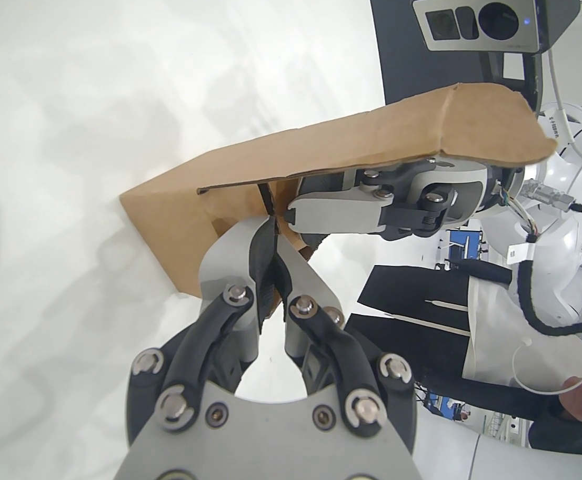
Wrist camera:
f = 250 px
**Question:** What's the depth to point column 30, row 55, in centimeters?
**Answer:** 9.9 cm

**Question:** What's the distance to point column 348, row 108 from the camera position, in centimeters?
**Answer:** 38.2 cm

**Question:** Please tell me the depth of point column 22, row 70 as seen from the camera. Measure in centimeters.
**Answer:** 9.8 cm

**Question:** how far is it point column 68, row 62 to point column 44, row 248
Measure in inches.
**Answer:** 3.8 in

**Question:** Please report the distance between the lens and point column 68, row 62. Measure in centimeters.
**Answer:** 11.3 cm

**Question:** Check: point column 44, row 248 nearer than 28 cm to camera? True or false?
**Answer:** true

